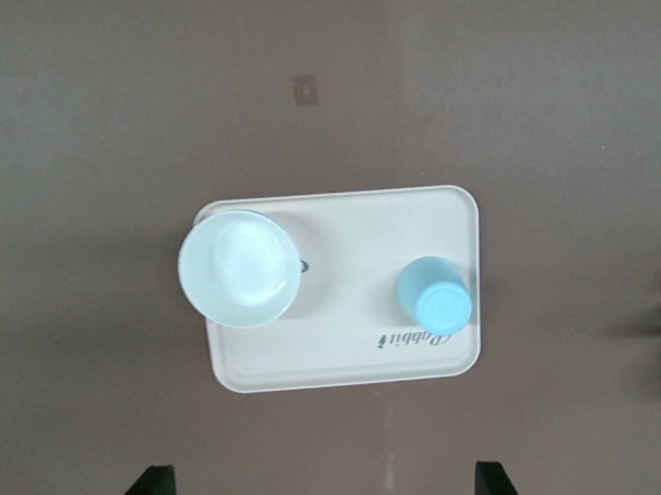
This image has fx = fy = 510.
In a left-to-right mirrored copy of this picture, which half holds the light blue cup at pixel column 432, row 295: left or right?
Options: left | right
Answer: left
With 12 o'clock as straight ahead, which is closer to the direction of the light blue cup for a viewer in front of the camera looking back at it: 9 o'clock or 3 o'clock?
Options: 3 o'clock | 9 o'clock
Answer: 9 o'clock
